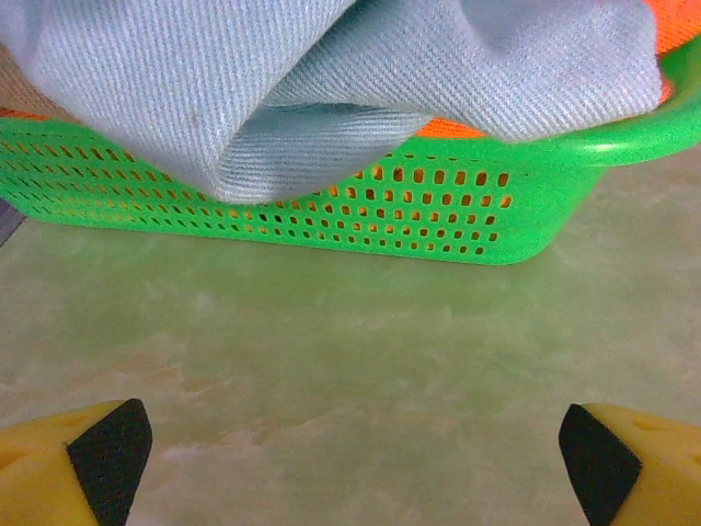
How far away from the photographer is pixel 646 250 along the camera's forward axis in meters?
0.21

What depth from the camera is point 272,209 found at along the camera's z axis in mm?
193

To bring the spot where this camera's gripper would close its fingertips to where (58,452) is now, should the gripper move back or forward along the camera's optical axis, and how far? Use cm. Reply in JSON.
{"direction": "back", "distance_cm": 2.7}

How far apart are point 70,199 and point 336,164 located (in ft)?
0.58

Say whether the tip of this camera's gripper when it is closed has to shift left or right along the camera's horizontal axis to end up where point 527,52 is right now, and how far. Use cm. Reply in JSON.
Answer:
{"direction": "right", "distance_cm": 3.3}

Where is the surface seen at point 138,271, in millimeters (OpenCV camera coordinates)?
(-111, 4, 225)

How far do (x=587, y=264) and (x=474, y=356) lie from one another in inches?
3.15

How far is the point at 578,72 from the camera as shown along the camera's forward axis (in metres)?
0.09

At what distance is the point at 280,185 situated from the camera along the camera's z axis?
0.320 feet

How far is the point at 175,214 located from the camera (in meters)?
0.21

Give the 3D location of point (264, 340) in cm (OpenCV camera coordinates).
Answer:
(-3.8, 3.5, 19.2)

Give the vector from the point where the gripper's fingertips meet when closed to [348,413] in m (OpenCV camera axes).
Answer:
(-0.002, 0.029, 0.073)

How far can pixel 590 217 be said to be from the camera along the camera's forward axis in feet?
0.76

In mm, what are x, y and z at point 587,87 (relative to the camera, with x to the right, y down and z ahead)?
(48, -36, 86)

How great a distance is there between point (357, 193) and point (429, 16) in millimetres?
88

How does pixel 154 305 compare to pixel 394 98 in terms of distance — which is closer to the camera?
pixel 394 98

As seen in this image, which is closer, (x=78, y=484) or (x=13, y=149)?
(x=78, y=484)

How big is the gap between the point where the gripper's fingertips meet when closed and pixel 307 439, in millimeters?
79

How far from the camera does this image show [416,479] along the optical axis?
0.15 metres

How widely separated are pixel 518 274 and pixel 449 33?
0.487 ft

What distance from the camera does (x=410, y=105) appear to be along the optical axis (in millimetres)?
90

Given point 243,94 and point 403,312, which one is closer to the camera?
point 243,94

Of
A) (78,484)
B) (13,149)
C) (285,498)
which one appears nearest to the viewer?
(78,484)

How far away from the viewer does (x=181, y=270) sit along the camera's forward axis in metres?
0.22

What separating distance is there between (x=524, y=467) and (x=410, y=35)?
5.66 inches

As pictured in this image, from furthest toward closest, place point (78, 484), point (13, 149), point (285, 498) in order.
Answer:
point (13, 149) > point (285, 498) > point (78, 484)

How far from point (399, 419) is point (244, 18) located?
0.14 metres
